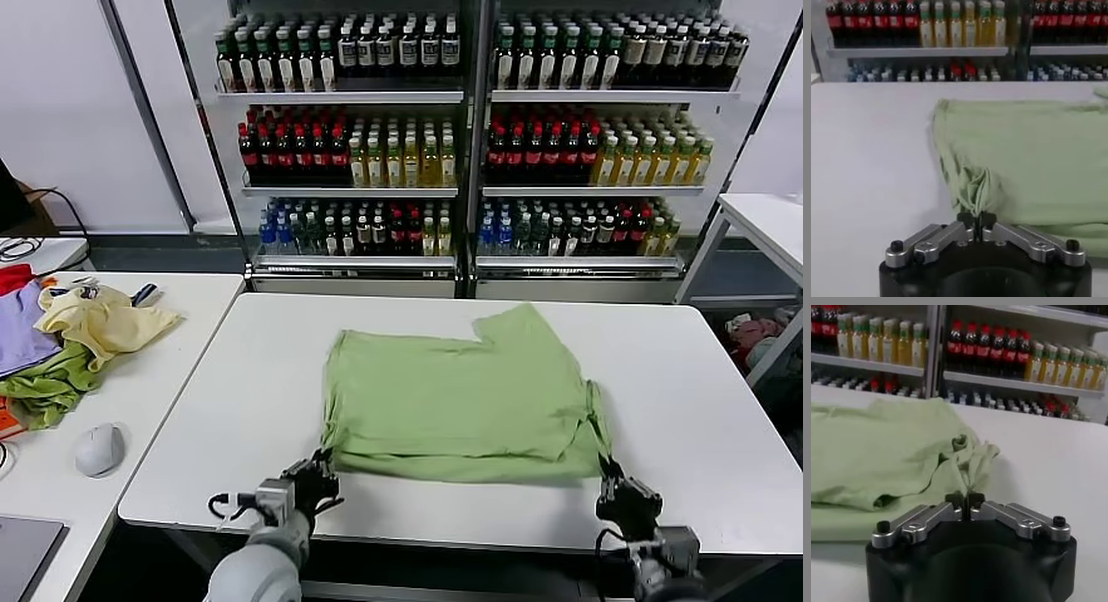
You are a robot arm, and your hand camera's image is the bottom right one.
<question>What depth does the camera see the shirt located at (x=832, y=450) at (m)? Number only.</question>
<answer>0.361</answer>
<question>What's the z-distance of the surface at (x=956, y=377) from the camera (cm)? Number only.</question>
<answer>138.4</answer>
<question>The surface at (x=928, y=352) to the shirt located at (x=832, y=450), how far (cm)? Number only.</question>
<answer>103.5</answer>
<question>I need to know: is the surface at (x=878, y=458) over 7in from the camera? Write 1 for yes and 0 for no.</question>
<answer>1</answer>
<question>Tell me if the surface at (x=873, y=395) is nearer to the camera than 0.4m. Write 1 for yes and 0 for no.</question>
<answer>0</answer>
